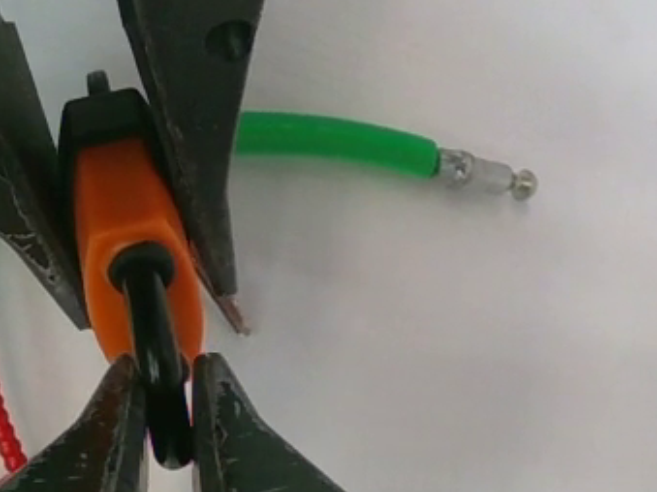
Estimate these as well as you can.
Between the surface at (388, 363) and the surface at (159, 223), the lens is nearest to the surface at (159, 223).
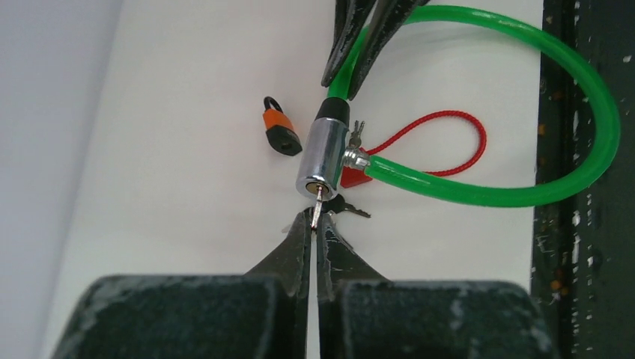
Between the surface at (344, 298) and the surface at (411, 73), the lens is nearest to the surface at (344, 298).
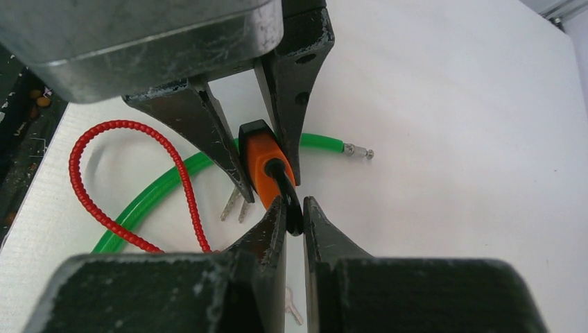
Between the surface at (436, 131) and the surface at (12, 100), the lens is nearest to the surface at (12, 100).
